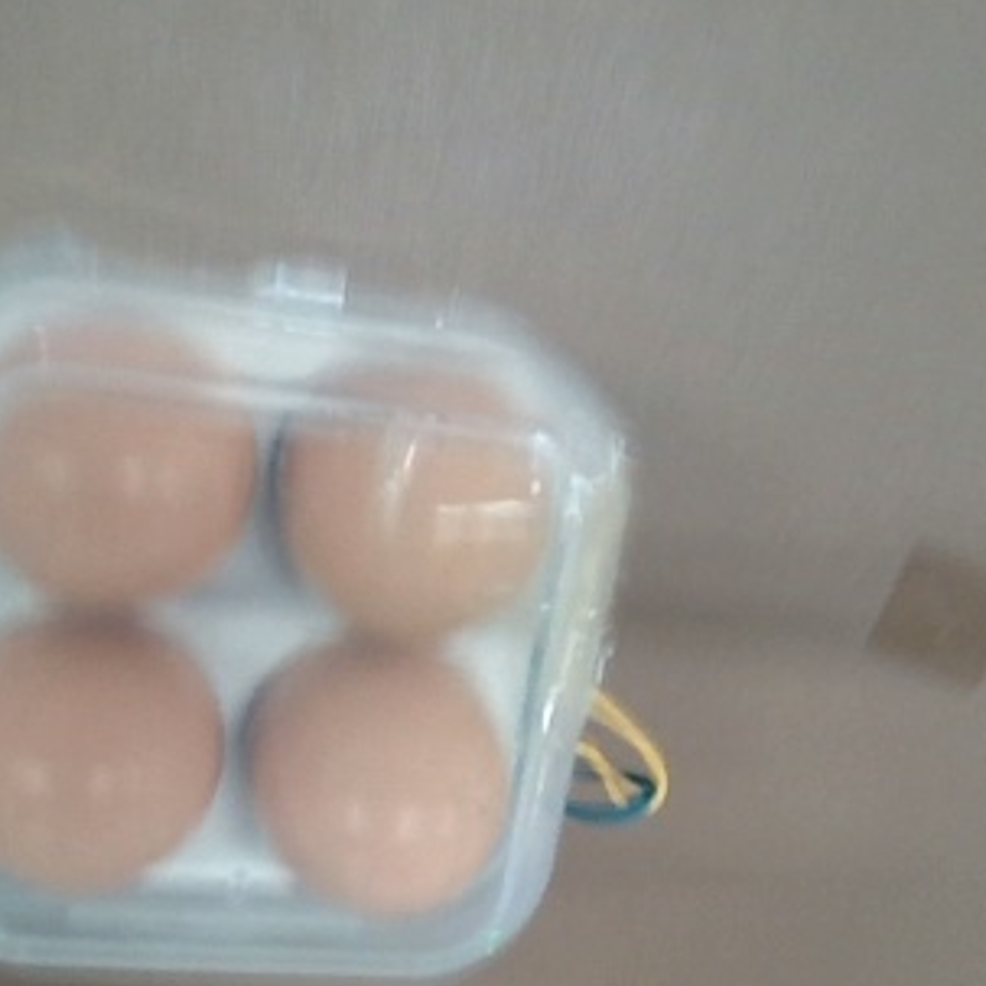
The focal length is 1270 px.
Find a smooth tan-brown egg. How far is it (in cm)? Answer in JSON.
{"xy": [109, 489], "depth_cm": 17.9}
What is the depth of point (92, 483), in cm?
17.9
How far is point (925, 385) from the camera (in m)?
0.25
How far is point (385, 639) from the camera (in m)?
0.20
